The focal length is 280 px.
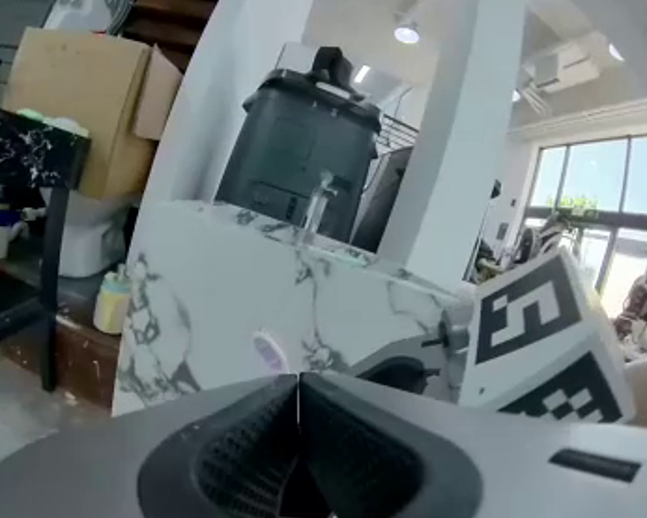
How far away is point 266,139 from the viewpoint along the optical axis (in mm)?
945

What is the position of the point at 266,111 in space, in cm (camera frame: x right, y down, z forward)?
(-20.3, -54.3, 93.9)

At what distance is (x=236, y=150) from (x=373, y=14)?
588.0cm

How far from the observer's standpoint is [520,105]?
16.832ft

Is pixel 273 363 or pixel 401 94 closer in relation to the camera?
pixel 273 363

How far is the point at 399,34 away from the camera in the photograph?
4.543 m

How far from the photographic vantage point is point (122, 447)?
0.178ft

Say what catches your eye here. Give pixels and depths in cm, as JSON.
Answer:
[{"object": "cardboard box", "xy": [86, 105], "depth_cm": 55.9}]

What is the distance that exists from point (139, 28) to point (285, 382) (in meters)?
2.933

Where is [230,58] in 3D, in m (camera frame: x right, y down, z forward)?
(-0.339, -0.758, 0.882)

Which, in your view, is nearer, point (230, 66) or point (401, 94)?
point (230, 66)

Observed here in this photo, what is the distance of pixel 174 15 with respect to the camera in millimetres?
1569

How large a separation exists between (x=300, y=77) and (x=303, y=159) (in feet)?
0.971

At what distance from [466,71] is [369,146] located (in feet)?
1.482

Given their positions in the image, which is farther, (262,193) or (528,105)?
(528,105)

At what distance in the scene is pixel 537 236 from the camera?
2.793m

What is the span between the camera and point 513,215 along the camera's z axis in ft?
18.735

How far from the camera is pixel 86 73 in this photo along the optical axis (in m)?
0.530
